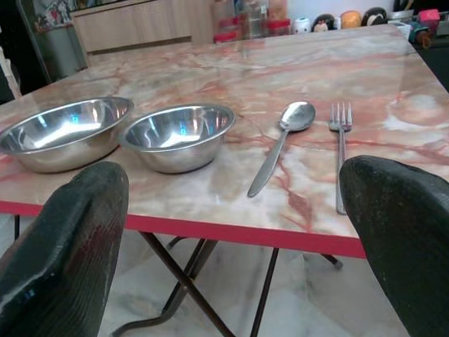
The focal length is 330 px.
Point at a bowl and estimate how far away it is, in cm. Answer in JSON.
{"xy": [55, 138], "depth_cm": 43.3}
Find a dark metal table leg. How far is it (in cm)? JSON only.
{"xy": [202, 252], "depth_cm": 64.6}
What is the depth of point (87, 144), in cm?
35.1
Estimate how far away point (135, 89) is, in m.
0.643
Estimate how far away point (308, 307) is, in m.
1.064
